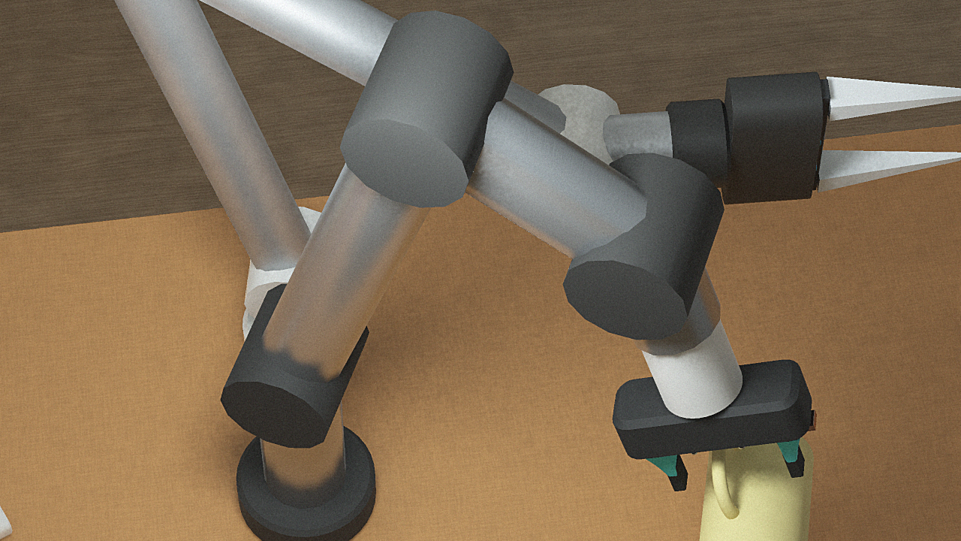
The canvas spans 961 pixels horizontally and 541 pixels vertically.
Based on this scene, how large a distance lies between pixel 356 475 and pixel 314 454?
8.7 centimetres

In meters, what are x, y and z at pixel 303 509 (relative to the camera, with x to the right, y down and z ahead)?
(-0.137, 0.185, 2.033)

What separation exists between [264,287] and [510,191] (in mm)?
450

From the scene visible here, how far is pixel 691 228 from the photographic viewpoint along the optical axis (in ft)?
5.498

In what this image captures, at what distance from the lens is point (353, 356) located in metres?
1.920

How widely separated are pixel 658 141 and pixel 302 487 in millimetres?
399

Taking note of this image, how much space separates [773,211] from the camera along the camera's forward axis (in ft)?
7.361

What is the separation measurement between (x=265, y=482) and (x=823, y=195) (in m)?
0.556

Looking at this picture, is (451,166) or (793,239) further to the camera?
(793,239)

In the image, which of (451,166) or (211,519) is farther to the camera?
(211,519)

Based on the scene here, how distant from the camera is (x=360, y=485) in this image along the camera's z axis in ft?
6.712

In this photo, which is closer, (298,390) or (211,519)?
(298,390)

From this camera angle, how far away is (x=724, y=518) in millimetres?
1836

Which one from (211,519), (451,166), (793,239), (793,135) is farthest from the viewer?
(793,239)

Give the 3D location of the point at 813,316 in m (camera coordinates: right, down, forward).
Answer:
(0.277, 0.038, 2.182)

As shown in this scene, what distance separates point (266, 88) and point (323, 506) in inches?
44.94

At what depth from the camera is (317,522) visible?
2026 millimetres

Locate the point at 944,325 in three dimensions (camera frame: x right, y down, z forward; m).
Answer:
(0.385, 0.046, 2.178)

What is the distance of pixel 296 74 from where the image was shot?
3.109 metres

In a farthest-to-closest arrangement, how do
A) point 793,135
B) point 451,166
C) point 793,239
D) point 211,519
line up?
1. point 793,239
2. point 211,519
3. point 793,135
4. point 451,166

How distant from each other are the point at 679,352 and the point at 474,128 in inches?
9.23

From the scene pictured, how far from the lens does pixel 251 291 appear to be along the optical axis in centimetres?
204.0

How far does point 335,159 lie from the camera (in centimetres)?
303.7
